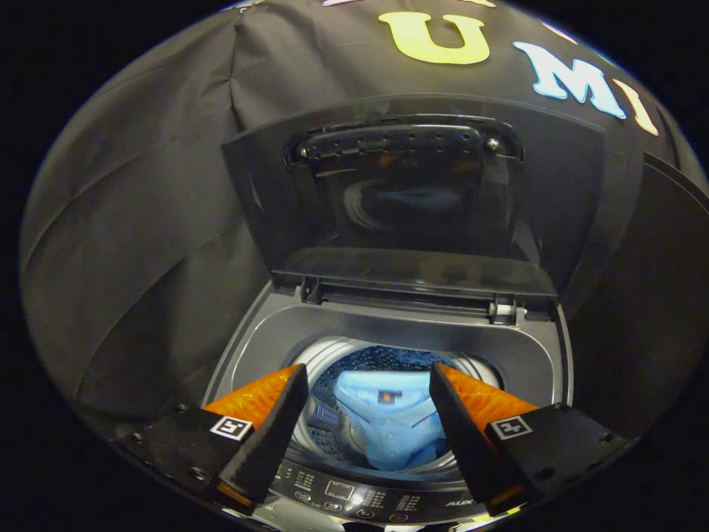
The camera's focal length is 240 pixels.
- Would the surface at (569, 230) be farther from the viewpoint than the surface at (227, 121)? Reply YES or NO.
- NO
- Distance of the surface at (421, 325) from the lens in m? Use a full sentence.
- The scene depth at the surface at (421, 325) is 0.240 m.
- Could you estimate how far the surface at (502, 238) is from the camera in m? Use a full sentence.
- The estimated depth of the surface at (502, 238) from the camera is 0.194 m.
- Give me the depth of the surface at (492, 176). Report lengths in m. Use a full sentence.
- As far as I can tell, the surface at (492, 176) is 0.165 m from the camera.
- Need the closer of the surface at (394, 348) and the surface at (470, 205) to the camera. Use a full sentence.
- In the comparison between the surface at (394, 348) and the surface at (470, 205), the closer to the camera is the surface at (470, 205).
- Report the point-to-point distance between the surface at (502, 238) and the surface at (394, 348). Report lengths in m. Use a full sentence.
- The estimated distance from the surface at (394, 348) to the surface at (502, 238) is 0.193 m.
